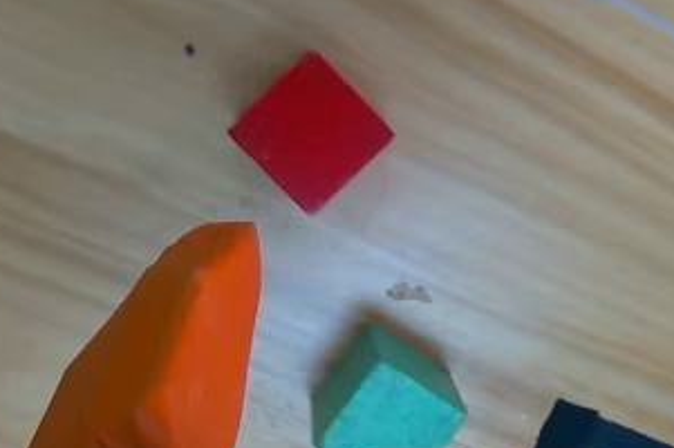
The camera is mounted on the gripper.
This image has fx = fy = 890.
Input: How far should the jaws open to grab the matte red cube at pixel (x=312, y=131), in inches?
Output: About 1.6 in across.
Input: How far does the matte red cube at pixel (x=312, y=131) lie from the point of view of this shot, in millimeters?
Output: The camera is 289 mm from the matte red cube at pixel (x=312, y=131).
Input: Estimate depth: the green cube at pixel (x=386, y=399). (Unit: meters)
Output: 0.309 m, roughly.
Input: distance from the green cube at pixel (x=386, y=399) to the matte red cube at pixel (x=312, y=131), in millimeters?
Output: My estimate is 98 mm.
